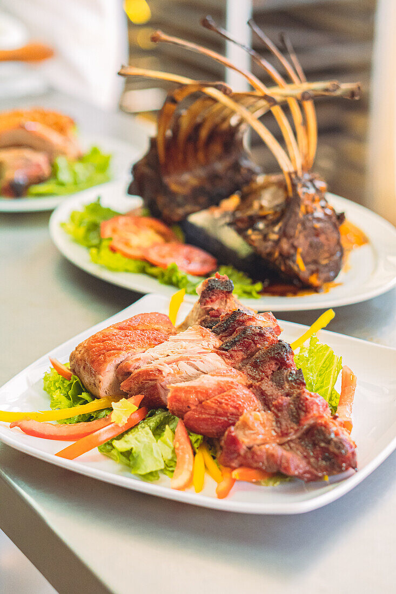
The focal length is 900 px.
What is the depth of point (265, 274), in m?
0.878
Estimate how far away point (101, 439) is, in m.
0.581
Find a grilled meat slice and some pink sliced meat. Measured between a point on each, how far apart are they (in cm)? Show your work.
Grilled meat slice: at (289, 449), depth ≈ 55.1 cm
Pink sliced meat: at (169, 375), depth ≈ 59.9 cm
Gap in the image plane ≈ 8.5 cm
Depth gap = 59.9 - 55.1 = 4.8 cm
Straight-line distance = sqrt(gap in the image plane^2 + depth gap^2) = sqrt(8.5^2 + 4.8^2) = 9.8 cm
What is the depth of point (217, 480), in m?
0.560
